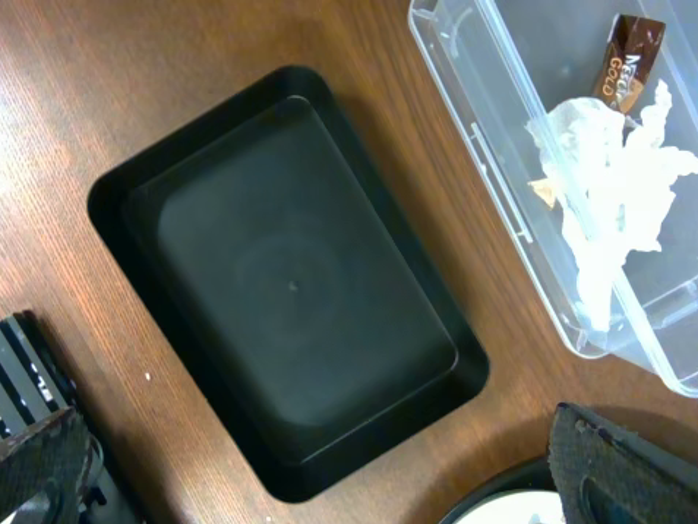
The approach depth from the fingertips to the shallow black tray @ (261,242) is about 27 centimetres.
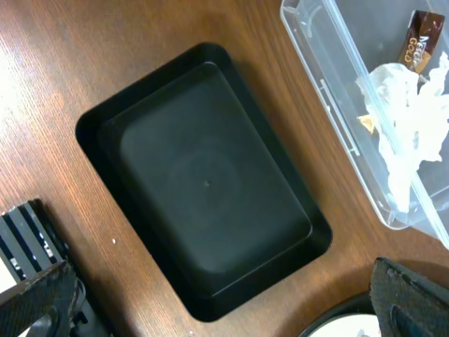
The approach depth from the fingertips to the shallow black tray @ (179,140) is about 27 centimetres.
